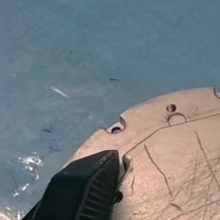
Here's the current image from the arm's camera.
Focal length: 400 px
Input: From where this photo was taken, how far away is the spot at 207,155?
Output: About 0.099 meters
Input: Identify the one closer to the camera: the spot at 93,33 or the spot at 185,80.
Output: The spot at 185,80
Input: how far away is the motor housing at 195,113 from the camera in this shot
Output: About 0.116 meters
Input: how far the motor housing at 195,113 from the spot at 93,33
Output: About 0.105 meters
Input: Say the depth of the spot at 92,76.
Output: About 0.188 meters
